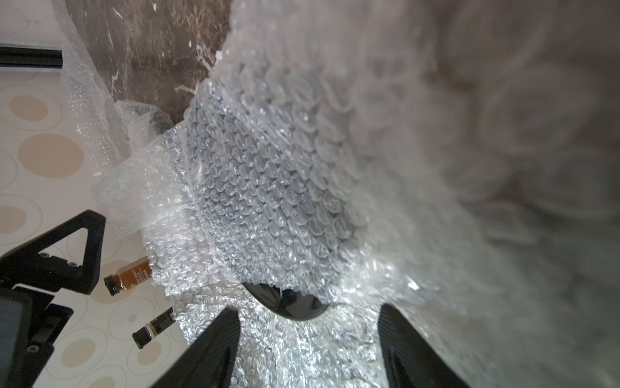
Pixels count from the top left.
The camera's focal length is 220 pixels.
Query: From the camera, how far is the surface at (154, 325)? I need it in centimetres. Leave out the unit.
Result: 54.8
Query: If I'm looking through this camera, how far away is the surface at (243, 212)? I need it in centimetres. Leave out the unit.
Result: 14.5
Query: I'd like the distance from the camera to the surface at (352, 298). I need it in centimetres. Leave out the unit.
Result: 12.6
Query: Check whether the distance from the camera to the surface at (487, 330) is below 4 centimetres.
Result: No.
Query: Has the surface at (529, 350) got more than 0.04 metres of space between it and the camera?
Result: Yes.
